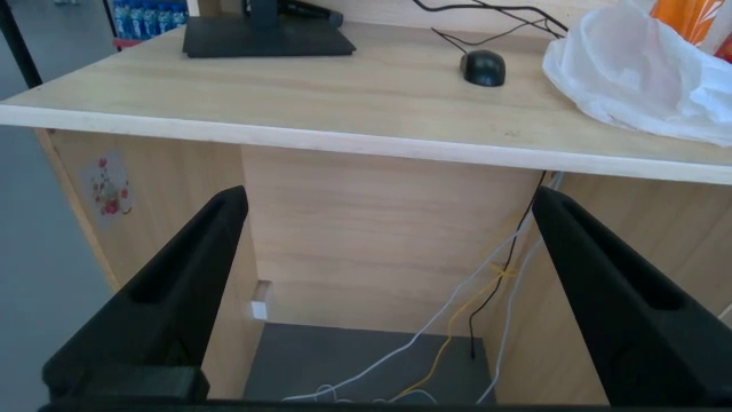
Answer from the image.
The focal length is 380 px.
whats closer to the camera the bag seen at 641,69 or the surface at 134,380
The surface at 134,380 sits closer.

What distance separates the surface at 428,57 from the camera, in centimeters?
Close to 52.9 cm.

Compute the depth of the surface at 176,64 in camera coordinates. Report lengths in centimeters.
I'd say 44.9 cm.

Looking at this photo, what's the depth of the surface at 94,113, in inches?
13.3 in, roughly.

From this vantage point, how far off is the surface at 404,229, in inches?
Somewhere near 37.7 in.

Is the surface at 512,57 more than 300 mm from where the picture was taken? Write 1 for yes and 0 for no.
1

